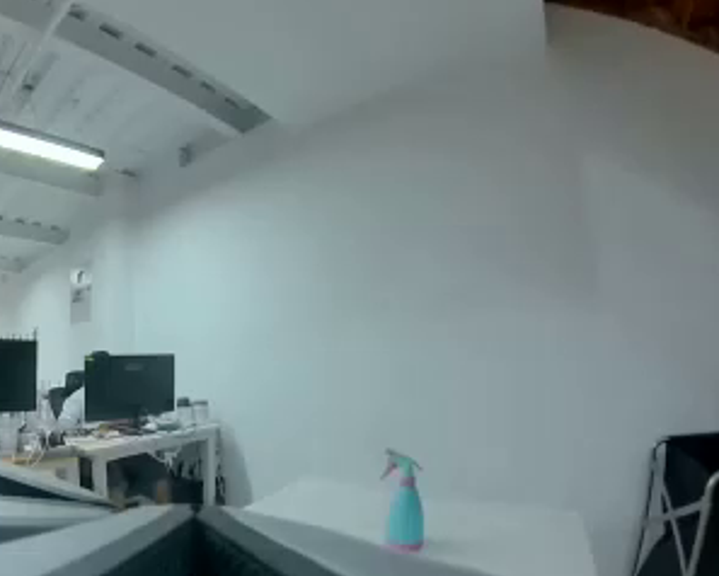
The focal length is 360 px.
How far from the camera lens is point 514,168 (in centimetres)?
160.5

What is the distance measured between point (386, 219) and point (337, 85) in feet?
2.279

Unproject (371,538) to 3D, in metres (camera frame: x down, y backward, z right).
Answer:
(0.524, -0.712, 0.063)

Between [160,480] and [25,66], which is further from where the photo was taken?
[160,480]

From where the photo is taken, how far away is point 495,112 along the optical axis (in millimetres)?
1656

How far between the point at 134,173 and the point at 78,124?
0.773 metres

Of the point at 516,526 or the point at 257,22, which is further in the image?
the point at 257,22

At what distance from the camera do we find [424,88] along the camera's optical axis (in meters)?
1.778

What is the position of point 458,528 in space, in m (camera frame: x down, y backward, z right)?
(0.518, -0.769, 0.259)

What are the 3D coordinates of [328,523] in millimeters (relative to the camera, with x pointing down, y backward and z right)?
(538, -764, -36)

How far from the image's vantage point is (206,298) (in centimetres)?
212.9

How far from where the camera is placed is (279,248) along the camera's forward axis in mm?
1976

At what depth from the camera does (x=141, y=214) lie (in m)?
2.487

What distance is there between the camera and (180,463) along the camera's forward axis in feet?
5.970

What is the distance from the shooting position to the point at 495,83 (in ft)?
5.467

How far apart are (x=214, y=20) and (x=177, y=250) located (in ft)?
5.013

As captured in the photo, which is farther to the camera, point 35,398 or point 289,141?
point 289,141

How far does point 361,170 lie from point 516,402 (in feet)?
4.045

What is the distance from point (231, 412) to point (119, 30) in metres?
2.168

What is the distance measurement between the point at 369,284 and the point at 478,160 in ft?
2.368

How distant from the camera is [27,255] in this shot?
3.220 metres

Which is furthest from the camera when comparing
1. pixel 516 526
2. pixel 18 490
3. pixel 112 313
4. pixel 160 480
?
pixel 112 313

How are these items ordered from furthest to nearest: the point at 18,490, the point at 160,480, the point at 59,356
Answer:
the point at 59,356 > the point at 160,480 > the point at 18,490
